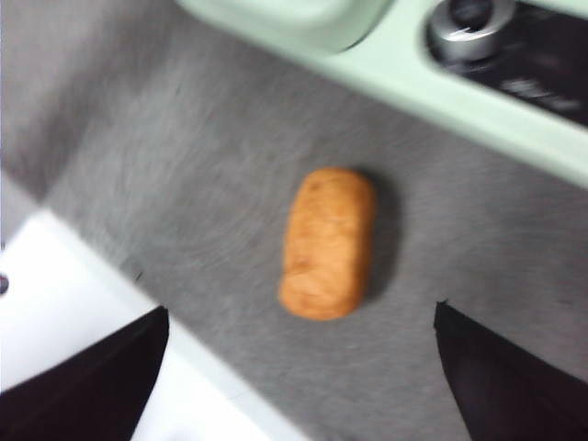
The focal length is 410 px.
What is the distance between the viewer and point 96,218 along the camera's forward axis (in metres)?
0.35

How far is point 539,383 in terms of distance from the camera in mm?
78

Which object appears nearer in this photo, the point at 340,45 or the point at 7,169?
the point at 340,45

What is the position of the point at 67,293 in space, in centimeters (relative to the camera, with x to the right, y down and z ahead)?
(-19.7, 6.3, 35.2)

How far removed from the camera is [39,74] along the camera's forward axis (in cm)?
41.2

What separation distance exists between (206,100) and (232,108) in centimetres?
2.7

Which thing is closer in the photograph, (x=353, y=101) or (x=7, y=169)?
(x=353, y=101)

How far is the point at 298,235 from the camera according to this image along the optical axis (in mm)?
236

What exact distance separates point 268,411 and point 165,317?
18.1 cm

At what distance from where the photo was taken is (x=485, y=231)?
0.24m

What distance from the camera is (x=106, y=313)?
0.33m

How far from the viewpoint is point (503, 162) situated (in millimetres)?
247

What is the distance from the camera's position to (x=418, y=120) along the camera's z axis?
270 millimetres

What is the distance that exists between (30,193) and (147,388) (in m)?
0.36

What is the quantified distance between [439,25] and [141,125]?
0.25 meters

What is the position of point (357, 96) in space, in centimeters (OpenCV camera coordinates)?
(3.9, -8.5, 28.8)

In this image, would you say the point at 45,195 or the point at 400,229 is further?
the point at 45,195

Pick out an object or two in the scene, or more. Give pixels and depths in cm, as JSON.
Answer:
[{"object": "potato", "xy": [328, 245], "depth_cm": 22.8}]
